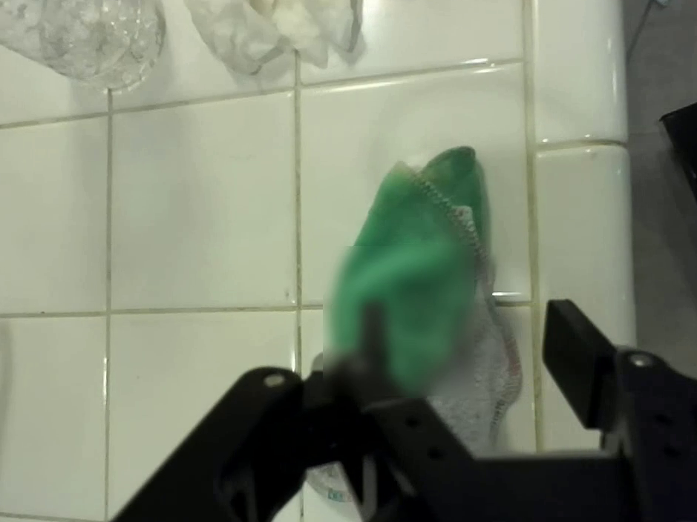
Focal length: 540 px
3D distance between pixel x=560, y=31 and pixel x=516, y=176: 7.0 centimetres.
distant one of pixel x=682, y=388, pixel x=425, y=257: Pixel x=425, y=257.
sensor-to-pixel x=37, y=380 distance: 32.1 centimetres.
